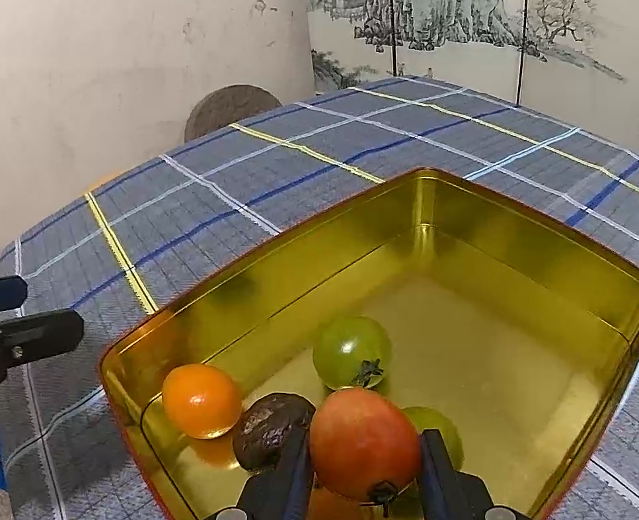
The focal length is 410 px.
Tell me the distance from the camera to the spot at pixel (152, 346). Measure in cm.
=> 18.6 cm
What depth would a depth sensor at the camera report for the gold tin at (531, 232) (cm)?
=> 22.2 cm
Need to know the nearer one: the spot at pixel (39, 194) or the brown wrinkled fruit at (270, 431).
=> The brown wrinkled fruit at (270, 431)
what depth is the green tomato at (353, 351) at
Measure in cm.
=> 17.4 cm
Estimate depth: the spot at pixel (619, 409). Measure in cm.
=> 15.7 cm
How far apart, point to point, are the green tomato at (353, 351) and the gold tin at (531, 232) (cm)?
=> 13.6 cm
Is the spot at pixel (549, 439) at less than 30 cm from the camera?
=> Yes
